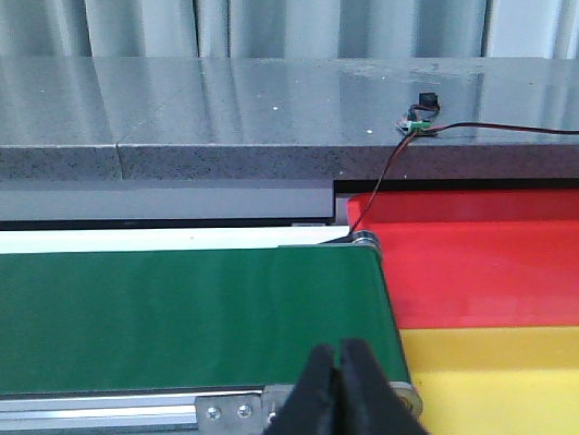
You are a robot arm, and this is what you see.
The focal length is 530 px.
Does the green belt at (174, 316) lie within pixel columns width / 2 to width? no
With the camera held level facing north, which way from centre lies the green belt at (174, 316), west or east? west
